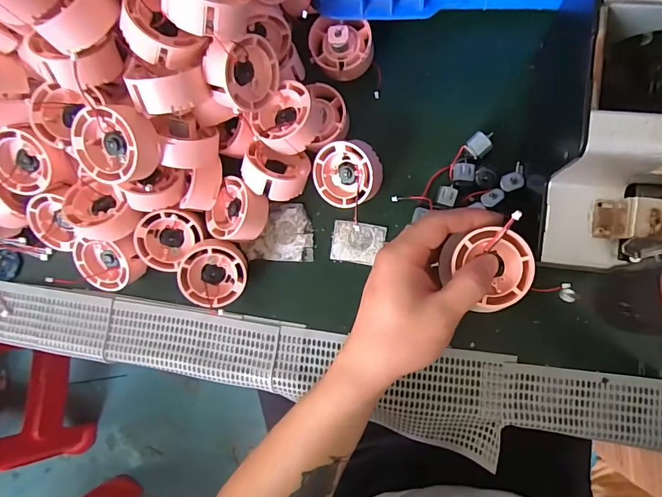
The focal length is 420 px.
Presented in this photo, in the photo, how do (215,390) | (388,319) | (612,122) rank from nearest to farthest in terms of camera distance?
(612,122) < (388,319) < (215,390)

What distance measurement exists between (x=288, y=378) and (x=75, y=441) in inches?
42.47

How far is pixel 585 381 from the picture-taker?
333 mm

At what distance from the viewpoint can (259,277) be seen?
1.326 feet

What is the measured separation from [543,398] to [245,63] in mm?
360

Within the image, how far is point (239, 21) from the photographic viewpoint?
0.979 ft

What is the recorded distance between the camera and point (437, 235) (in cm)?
27.1

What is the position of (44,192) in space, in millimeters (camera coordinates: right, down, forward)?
(-247, -49, 394)

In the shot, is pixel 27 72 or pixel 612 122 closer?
pixel 612 122

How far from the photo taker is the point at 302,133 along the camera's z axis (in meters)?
0.340

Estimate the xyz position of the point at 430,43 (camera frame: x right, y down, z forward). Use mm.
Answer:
(91, -186, 377)

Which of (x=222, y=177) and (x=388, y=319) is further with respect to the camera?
(x=222, y=177)

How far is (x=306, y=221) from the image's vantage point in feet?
1.277

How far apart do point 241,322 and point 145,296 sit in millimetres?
100

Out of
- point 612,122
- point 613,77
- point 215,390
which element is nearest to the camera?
point 612,122

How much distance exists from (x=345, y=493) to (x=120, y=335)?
280mm

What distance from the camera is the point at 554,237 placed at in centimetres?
27.2

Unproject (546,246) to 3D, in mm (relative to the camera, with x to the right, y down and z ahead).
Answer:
(146, -2, 272)

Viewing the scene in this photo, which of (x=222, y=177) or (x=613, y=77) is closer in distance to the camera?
(x=613, y=77)

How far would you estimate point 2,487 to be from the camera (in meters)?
1.257

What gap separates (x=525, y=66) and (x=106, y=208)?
0.381 metres

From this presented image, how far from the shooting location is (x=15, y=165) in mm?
392

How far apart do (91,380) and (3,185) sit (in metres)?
0.964
